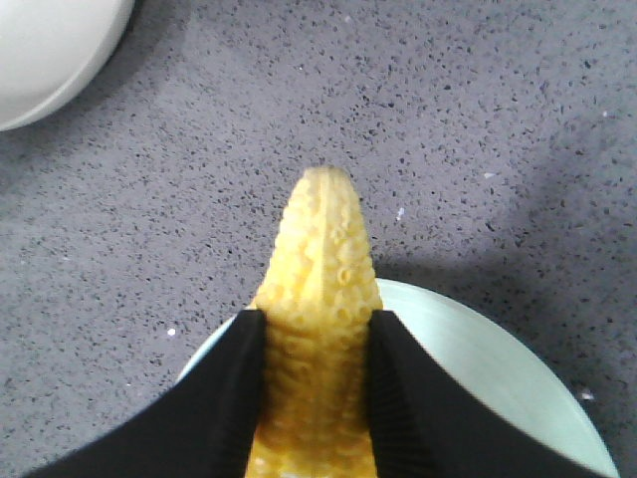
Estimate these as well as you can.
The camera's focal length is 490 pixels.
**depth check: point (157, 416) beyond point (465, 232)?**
No

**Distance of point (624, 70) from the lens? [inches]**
8.1 inches

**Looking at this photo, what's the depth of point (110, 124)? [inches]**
11.6 inches

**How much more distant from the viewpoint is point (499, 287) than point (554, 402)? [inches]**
1.3 inches

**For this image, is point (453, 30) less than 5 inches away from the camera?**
No

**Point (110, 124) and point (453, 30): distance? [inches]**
7.8 inches

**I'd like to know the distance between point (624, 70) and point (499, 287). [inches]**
4.1 inches

